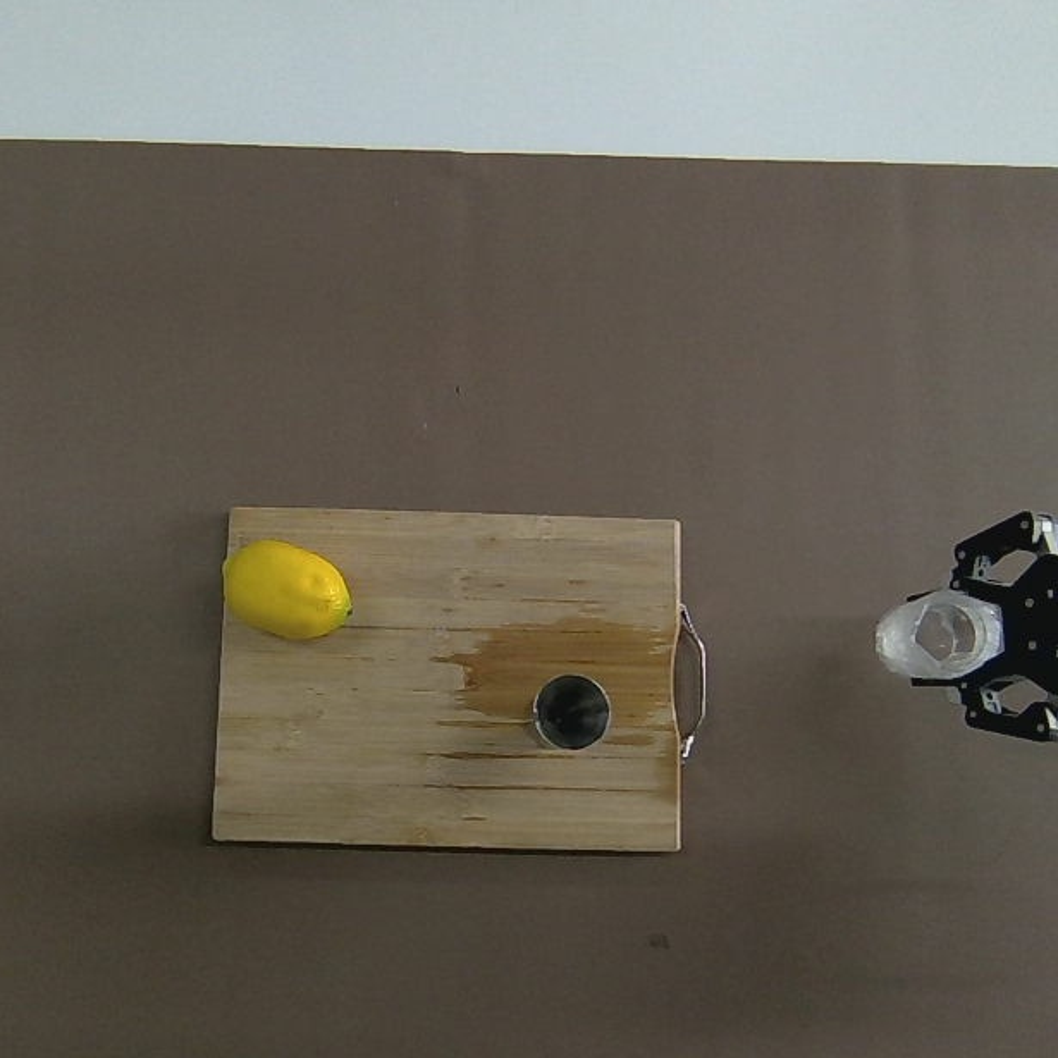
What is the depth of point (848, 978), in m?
0.850
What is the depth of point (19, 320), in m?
0.904
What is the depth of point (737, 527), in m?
0.893
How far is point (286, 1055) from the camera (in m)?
0.833
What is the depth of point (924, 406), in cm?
90.4
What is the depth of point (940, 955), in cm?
85.2
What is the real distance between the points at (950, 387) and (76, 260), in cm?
68.4
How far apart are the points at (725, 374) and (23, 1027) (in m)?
0.704
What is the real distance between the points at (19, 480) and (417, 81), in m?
0.443
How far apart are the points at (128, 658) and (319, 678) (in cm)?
14.4
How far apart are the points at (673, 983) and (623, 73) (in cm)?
70.6
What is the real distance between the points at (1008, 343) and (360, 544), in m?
0.528
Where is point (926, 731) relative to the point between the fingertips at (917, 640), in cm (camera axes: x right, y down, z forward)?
3.4, 7.0, 7.1
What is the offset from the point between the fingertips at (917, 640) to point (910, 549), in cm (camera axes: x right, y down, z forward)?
2.9, -6.6, 8.8
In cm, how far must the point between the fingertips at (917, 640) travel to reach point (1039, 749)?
15.2
